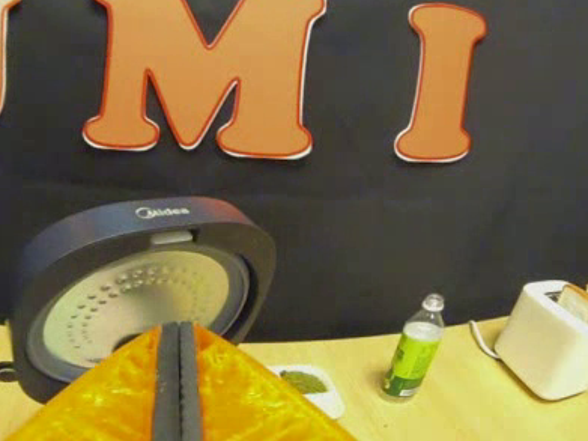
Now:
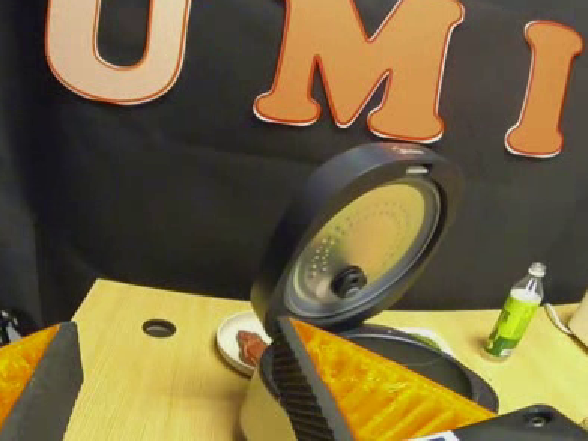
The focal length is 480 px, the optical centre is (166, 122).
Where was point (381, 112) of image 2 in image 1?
[232, 127]
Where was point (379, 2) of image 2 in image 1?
[220, 0]
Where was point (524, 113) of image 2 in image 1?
[416, 114]
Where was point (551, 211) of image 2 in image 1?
[462, 222]
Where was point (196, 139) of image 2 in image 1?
[33, 170]
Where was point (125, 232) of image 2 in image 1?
out of view
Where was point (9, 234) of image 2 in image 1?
out of view
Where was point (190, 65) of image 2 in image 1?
[13, 91]
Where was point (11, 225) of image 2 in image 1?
out of view
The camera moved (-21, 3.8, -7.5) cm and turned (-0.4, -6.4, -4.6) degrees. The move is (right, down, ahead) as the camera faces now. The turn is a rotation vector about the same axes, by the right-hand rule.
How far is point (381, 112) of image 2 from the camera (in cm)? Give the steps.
Same point in image 1: (232, 127)
Lens distortion: too large to triangulate
Estimated depth ≈ 83.7 cm
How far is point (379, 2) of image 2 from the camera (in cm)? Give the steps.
Same point in image 1: (220, 0)
Lens distortion: too large to triangulate
Estimated depth ≈ 80.6 cm
